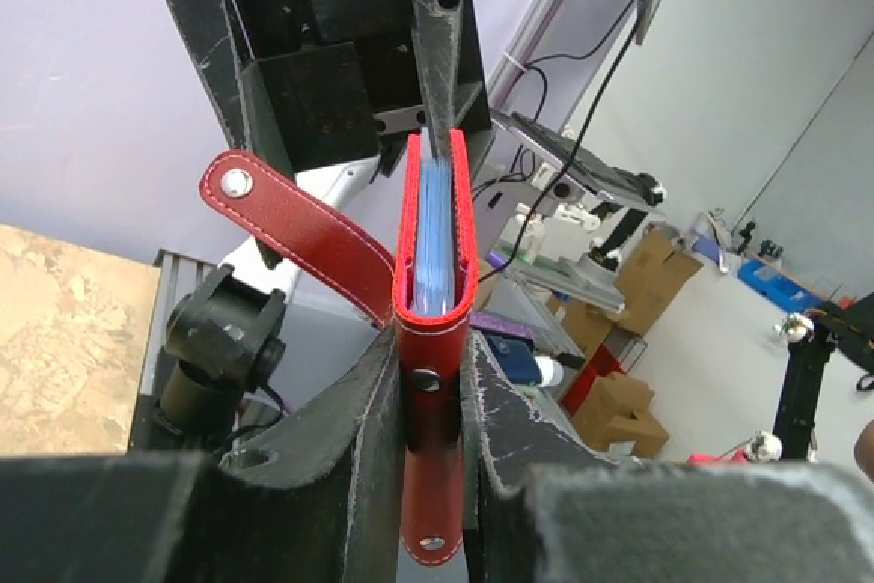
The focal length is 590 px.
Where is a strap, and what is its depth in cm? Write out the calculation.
Location: (262, 201)
Edges: (288, 258), (326, 205)
Size in the image = sqrt((326 - 288)**2 + (258 - 205)**2) = 65 px
True size ~ 1.8 cm
Depth = focal length * true size / size in the image = 590 * 1.8 / 65 = 16.3 cm
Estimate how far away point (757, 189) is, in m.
3.034
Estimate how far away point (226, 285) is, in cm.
46.5
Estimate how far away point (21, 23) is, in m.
0.581
